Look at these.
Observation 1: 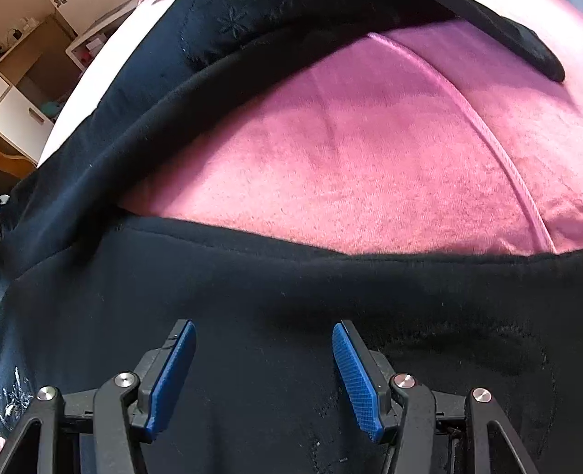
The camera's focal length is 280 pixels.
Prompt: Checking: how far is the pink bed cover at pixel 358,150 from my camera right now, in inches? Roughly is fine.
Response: ~6in

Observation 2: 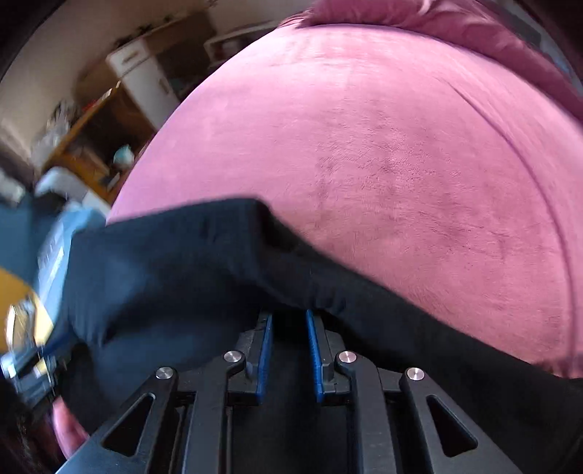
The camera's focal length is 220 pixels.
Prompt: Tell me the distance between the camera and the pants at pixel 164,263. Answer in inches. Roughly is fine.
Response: ~5in

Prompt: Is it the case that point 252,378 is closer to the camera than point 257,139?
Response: yes

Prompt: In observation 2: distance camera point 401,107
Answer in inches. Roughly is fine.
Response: ~8in

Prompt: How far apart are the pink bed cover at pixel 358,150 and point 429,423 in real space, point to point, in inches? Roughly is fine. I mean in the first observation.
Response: ~6in

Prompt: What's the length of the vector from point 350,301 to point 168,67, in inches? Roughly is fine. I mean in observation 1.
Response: ~10in

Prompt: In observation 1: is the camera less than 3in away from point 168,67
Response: no

